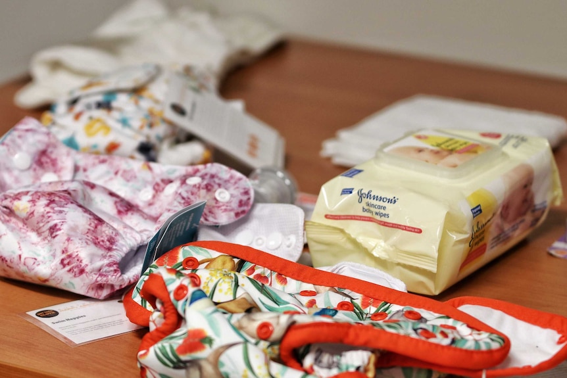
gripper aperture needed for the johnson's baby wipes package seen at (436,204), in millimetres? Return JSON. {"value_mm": 113}
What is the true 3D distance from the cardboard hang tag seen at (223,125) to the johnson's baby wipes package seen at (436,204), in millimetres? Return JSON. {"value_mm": 310}
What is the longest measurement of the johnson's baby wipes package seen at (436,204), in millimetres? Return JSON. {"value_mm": 189}
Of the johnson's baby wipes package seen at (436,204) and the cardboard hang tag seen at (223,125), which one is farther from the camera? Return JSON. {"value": "cardboard hang tag"}
